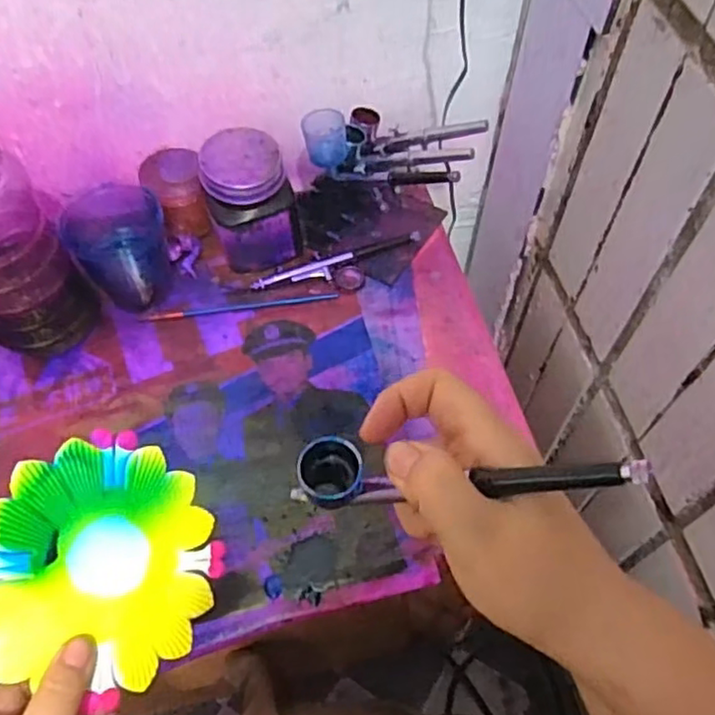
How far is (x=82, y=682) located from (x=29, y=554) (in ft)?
0.208

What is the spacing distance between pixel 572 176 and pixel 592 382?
17.2cm

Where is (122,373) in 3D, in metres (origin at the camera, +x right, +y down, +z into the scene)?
(-0.183, 0.013, 0.511)

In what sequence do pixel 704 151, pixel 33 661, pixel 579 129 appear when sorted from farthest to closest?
pixel 579 129 → pixel 704 151 → pixel 33 661

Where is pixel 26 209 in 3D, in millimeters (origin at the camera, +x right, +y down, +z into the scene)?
(-216, -97, 428)

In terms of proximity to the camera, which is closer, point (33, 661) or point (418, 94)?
point (33, 661)

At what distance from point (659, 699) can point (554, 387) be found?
0.425 meters

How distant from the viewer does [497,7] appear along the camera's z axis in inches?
20.77

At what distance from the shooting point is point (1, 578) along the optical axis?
299mm

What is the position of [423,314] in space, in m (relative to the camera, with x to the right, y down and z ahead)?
(0.054, -0.035, 0.537)

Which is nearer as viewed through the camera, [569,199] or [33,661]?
[33,661]

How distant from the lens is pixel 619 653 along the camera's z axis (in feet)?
0.760

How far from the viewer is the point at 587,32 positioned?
1.460ft

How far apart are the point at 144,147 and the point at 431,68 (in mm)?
255

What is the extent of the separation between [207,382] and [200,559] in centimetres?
16.3

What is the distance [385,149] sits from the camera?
21.09 inches

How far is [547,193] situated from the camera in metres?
0.564

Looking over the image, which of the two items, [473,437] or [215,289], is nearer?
[473,437]

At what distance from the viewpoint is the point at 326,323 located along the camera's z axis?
530mm

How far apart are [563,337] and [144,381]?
1.189ft

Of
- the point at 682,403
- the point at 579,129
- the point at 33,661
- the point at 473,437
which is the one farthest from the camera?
the point at 579,129

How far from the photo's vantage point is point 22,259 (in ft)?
1.475

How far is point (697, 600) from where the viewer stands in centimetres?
45.4
